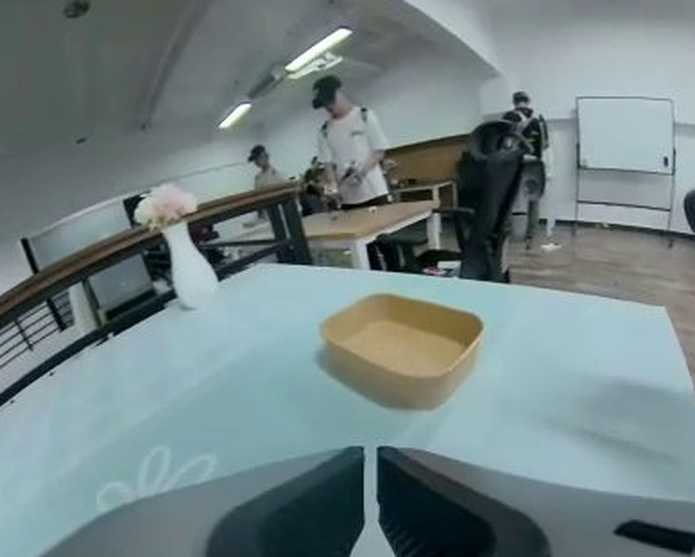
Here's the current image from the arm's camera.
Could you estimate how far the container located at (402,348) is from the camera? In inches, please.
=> About 11.6 inches
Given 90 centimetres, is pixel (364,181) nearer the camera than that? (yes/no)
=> No
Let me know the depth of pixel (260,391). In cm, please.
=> About 28.2 centimetres
